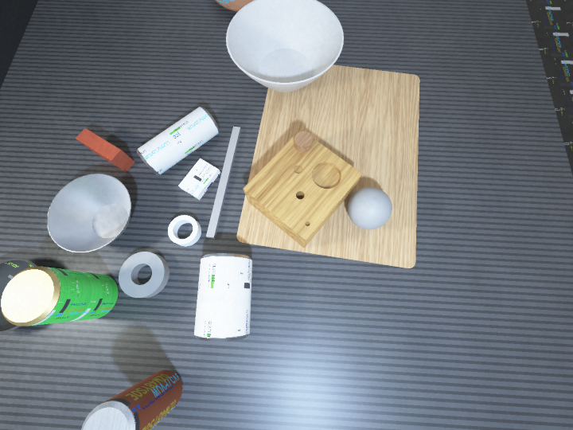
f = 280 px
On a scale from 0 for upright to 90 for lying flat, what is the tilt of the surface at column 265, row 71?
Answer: 90°.
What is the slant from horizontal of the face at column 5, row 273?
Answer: 49°.
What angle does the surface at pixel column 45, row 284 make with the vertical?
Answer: 90°.
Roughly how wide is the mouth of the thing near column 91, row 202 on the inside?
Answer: 12.1 cm.
